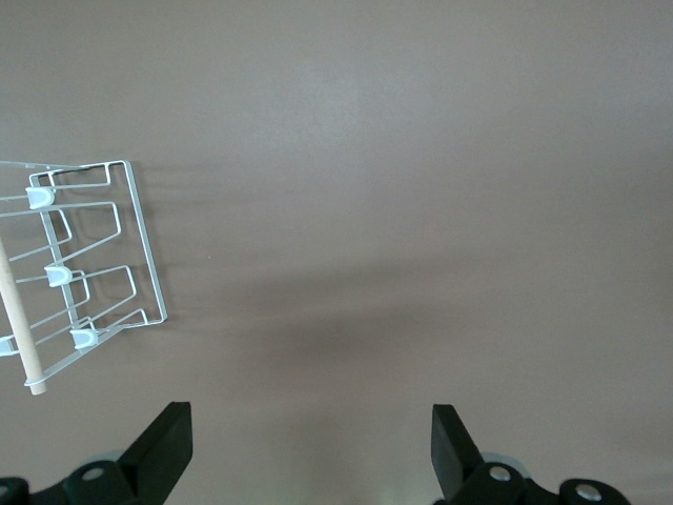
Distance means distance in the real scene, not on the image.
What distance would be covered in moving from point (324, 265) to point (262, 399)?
0.744ft

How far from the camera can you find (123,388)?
60.9 cm

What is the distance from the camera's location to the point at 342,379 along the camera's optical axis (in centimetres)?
60.4

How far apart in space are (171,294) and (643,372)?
0.701 meters

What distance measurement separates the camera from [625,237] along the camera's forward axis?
561 millimetres

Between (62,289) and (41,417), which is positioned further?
(41,417)

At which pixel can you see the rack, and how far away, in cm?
(143, 247), 56.5 cm

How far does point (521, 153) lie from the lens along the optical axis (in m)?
0.540

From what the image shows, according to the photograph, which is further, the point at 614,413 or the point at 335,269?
the point at 614,413

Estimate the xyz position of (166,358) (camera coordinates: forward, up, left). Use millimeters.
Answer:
(599, -149, 256)

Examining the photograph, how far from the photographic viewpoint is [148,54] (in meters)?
0.518

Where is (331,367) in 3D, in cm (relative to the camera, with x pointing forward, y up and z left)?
(60.1, -16.3, 1.2)

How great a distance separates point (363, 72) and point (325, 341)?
0.370 meters

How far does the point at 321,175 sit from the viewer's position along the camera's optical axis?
1.794 feet

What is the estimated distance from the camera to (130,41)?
515 mm

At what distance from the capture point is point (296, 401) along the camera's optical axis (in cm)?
61.2

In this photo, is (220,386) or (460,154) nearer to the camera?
(460,154)

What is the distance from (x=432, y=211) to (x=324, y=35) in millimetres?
267
